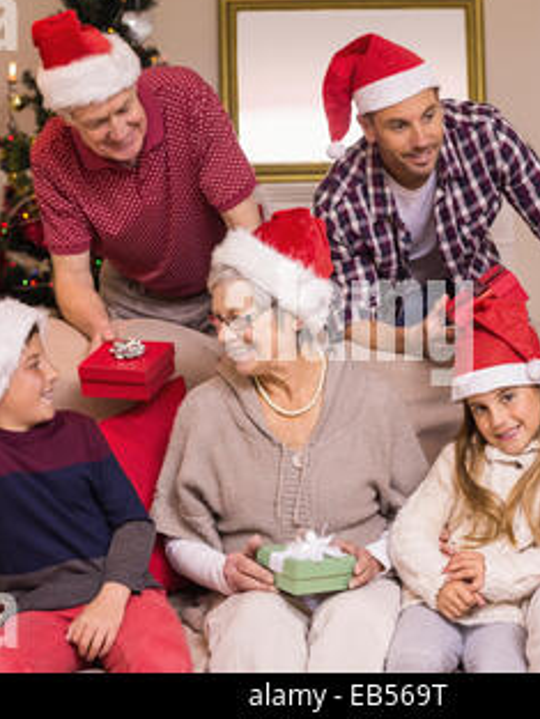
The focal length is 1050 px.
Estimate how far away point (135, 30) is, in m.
3.904
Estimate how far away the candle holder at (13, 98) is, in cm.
408.2
